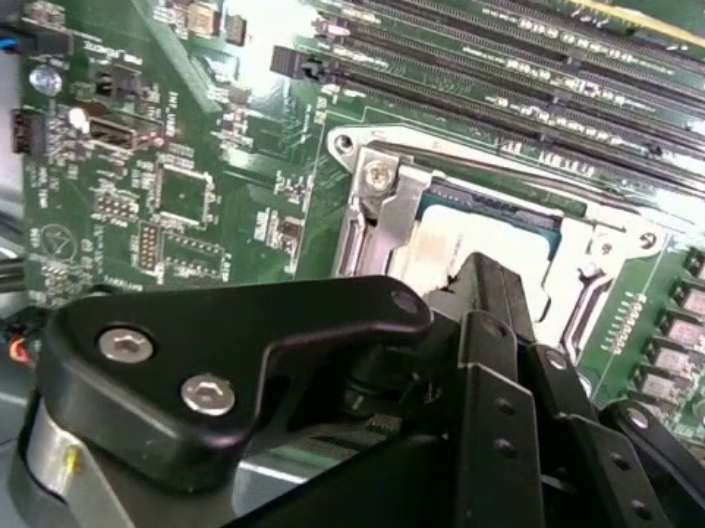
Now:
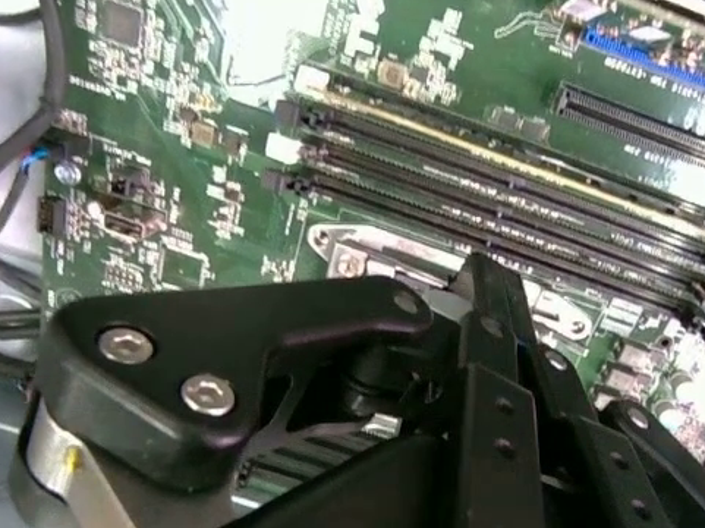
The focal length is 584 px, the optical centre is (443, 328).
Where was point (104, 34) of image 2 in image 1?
out of view
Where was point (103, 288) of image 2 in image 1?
[93, 222]
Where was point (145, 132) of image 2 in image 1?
[133, 23]
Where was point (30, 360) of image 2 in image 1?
[18, 319]
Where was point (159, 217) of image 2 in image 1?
[153, 129]
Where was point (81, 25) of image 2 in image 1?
out of view
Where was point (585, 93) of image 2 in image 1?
out of view
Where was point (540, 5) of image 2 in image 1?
out of view
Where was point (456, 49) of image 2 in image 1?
out of view
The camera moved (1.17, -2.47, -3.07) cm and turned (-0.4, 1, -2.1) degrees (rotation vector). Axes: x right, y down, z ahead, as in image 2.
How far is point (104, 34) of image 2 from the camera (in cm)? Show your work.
Match in image 1: out of view, so can't triangulate
Estimated depth ≈ 17.5 cm
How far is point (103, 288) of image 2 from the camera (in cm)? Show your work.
Match in image 1: (93, 222)
Lens distortion: small
With the camera's turn undone = (93, 222) rotated by (0.4, -1, 2.1) degrees = (83, 204)
Shift in y = 204 − 288 = -84 px
Pixels from centre = 204 − 328 = -124 px
Depth = (focal length × move down − pixels from centre × move ahead) / shift = (584 × (-2.47) − (-124) × (-3.07)) / (-84) = (-1442.48 − 380.68) / (-84) = -1823.16 / (-84) = 21.7 cm
